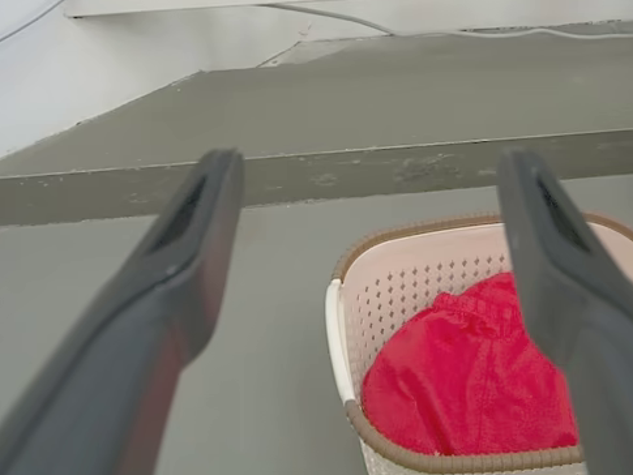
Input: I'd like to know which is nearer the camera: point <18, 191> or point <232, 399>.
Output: Point <232, 399>
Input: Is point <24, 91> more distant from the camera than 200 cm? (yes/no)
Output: No
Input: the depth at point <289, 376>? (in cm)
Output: ~65.3 cm
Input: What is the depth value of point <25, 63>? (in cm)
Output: ~78.2 cm
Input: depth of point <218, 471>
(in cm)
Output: ~59.0 cm
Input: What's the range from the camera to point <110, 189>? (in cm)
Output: ~81.7 cm
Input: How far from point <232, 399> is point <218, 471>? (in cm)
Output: ~6.9 cm
